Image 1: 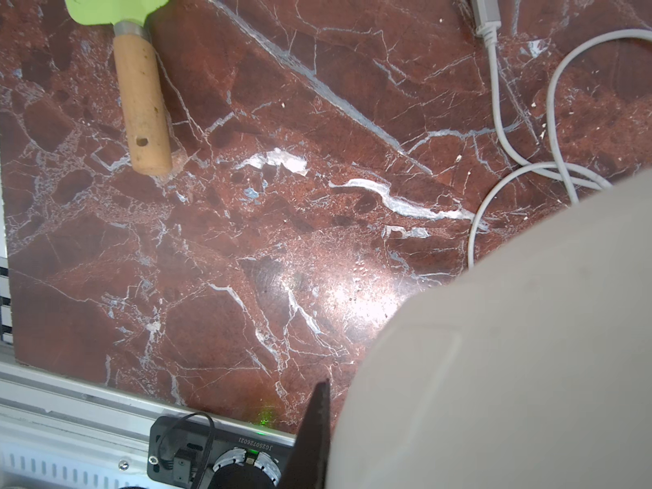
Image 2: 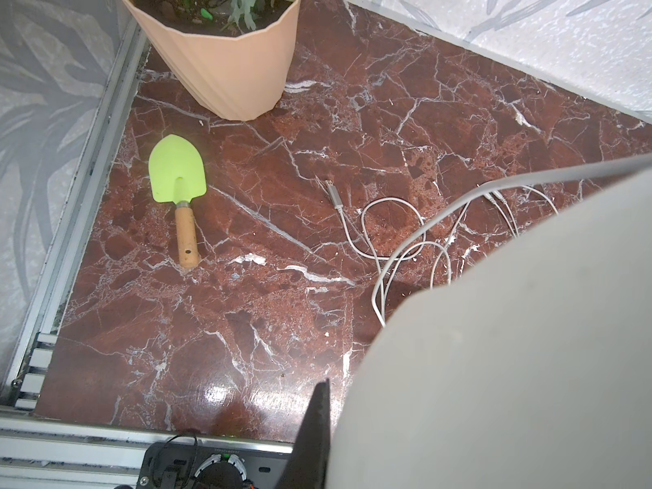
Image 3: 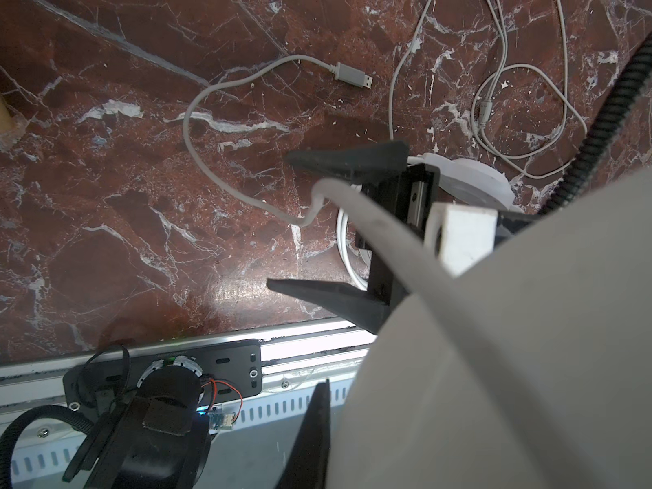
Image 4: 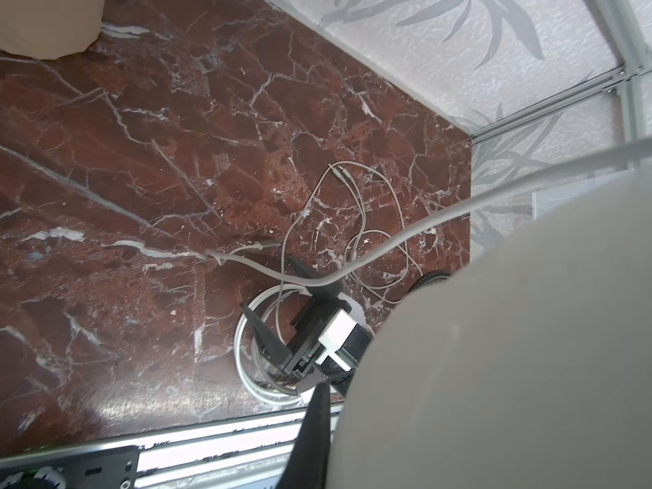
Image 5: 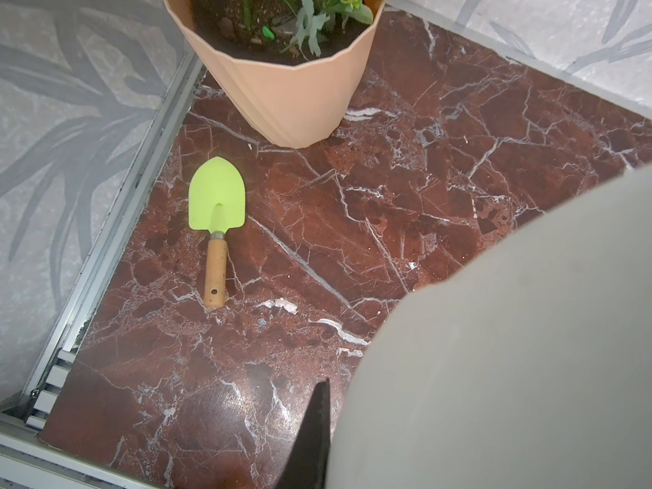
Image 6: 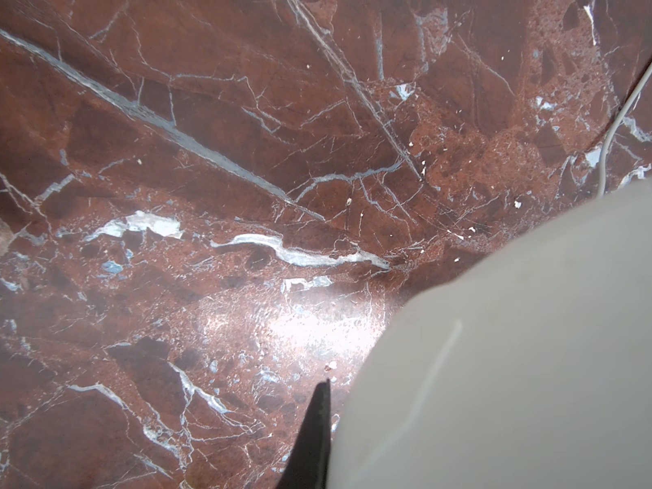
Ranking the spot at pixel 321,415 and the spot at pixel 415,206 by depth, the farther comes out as the spot at pixel 415,206.
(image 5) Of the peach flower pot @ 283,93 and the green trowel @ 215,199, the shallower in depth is the peach flower pot.
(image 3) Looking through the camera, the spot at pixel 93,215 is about 29.5 centimeters away.
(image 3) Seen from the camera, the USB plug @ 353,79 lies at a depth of 33.0 centimeters.
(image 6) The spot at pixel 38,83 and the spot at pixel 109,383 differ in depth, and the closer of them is the spot at pixel 38,83.
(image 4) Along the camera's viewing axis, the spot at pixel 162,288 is 41.5 centimeters out.
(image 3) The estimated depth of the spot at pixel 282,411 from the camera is 39.3 centimeters.
